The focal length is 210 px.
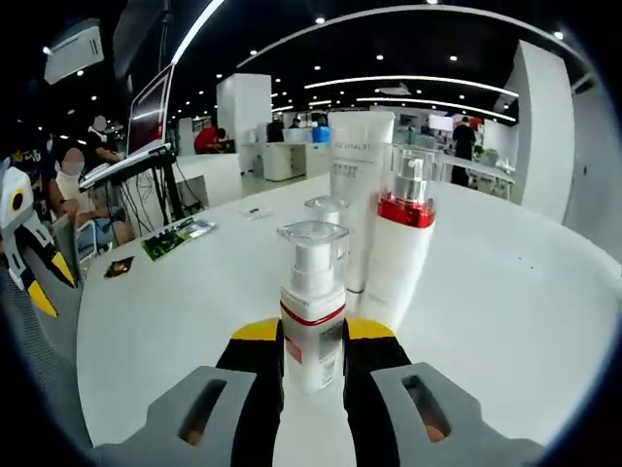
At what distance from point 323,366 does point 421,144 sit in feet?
17.064

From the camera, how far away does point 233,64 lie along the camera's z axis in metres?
3.085

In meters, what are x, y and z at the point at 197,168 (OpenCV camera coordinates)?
(-1.033, -0.547, 1.582)

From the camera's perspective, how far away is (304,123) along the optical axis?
16.583 feet

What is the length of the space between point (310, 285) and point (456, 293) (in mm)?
229

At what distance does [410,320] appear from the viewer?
0.605 feet

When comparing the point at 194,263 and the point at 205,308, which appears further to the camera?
the point at 194,263

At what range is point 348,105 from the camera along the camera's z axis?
17.291ft

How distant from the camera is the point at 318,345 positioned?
3.66 inches

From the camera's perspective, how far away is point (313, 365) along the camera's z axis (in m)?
0.098

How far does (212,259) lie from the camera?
0.295 meters

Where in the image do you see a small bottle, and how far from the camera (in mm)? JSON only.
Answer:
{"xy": [327, 211], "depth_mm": 142}

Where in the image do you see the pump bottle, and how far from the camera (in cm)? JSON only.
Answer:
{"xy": [312, 309], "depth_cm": 8.5}

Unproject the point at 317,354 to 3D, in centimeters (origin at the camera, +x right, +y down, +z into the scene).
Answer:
(0.2, 6.6, 9.5)

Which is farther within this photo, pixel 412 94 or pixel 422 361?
pixel 412 94

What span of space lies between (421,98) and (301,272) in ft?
21.128

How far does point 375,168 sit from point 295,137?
11.288 ft

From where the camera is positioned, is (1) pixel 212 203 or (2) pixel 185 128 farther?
(2) pixel 185 128

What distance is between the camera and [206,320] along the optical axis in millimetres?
188
